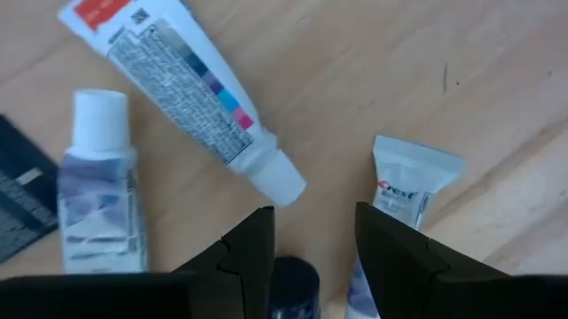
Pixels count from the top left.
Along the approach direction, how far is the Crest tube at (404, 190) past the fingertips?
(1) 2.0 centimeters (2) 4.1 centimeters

(1) 2.0 centimeters

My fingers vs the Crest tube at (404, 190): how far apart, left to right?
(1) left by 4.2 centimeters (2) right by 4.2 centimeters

(2) right by 4.2 centimeters

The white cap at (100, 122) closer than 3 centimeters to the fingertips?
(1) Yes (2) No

(2) No

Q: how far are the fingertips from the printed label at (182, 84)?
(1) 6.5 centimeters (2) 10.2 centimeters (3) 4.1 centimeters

(1) 6.5 centimeters

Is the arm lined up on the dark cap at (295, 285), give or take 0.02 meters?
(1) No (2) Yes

(1) No

